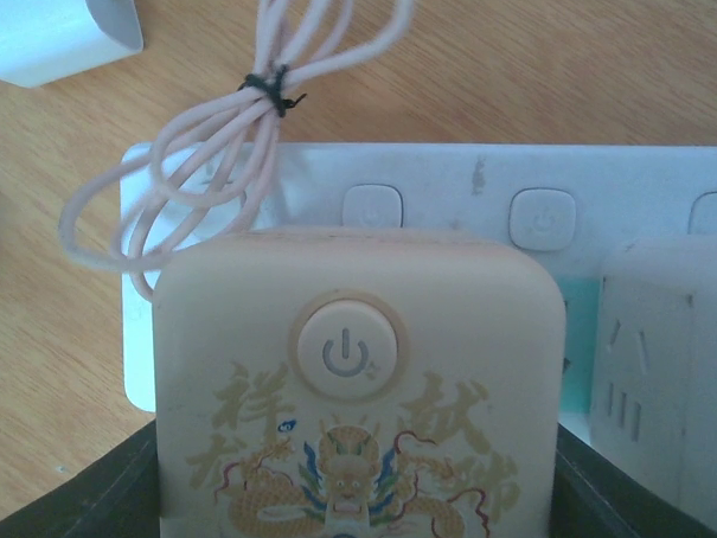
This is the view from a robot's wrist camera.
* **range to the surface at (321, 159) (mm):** 120
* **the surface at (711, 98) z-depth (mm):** 133
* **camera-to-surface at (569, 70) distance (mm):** 137
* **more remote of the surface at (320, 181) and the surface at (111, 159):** surface at (111, 159)
